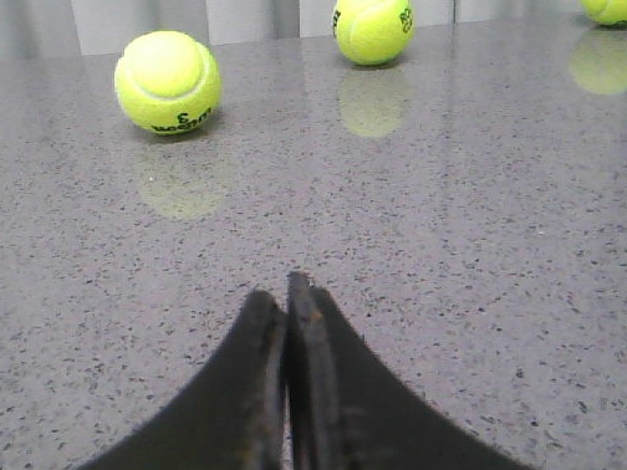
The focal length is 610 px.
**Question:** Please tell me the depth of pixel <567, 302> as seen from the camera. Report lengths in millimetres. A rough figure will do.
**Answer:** 237 mm

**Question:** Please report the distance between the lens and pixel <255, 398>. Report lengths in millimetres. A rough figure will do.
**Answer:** 79 mm

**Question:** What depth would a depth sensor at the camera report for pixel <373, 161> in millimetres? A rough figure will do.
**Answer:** 359 mm

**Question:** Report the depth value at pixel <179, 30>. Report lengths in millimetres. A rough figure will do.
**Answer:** 638 mm

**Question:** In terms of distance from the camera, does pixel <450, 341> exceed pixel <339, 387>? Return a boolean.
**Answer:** true

